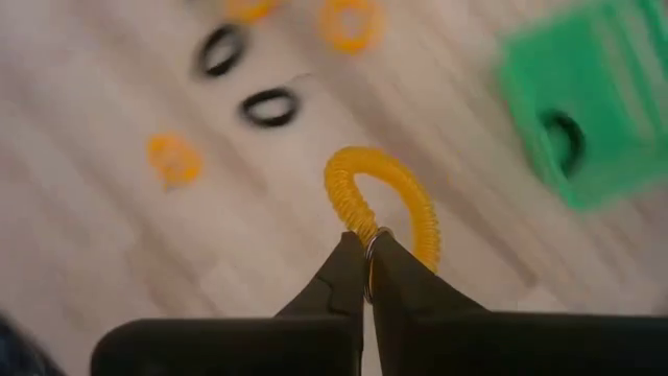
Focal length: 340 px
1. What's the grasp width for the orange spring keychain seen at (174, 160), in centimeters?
4.5 cm
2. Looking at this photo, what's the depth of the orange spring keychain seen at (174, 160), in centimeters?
35.0 cm
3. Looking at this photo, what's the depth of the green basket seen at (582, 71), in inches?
12.3 in
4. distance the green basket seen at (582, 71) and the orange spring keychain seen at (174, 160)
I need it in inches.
16.0 in
